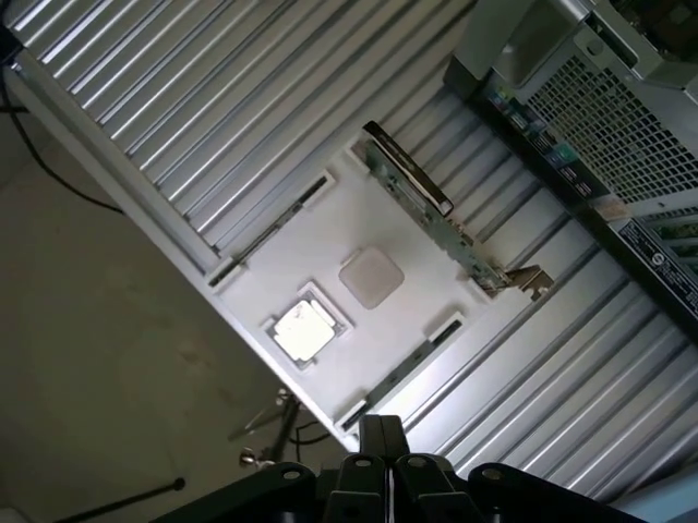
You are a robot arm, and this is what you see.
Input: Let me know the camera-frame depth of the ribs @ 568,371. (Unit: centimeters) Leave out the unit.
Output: 38.4
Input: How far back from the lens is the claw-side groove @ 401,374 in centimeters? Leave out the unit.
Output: 36.4
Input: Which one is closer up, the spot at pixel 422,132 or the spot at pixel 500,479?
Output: spot at pixel 500,479
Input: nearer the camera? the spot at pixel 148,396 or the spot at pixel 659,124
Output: spot at pixel 659,124
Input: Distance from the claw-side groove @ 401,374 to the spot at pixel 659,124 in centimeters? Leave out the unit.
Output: 24.9
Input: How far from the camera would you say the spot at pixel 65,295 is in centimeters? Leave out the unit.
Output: 121.6
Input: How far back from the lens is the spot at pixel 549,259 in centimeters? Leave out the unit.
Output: 38.5
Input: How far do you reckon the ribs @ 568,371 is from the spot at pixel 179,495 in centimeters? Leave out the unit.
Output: 120.5
